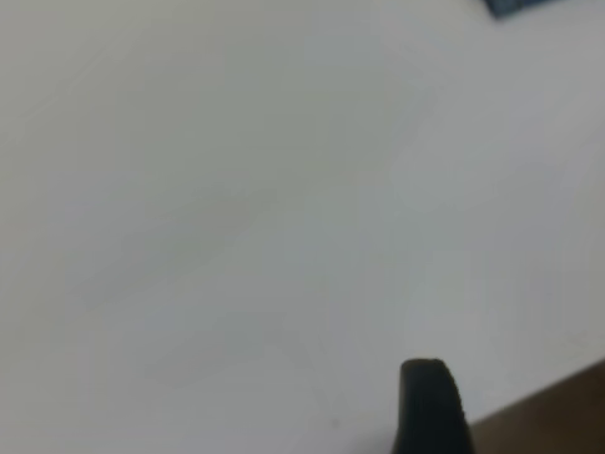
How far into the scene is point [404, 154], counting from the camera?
~45.9 centimeters

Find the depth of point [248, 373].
~42.9 centimeters

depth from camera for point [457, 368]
~41.4 centimeters

